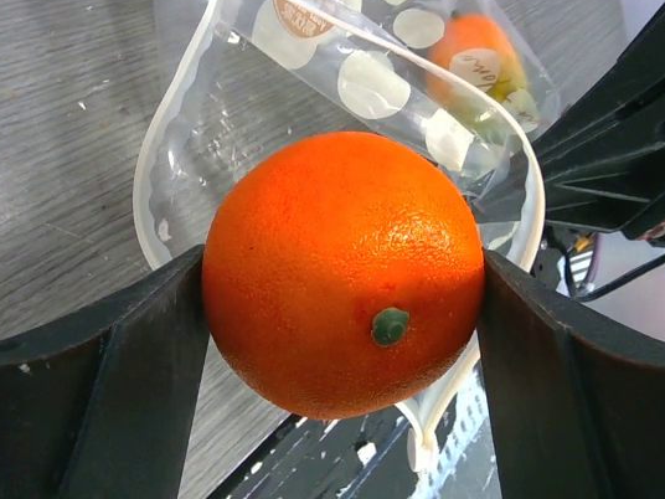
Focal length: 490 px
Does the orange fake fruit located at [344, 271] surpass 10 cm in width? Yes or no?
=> no
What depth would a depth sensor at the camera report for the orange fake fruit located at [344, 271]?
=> Somewhere near 10.7 cm.
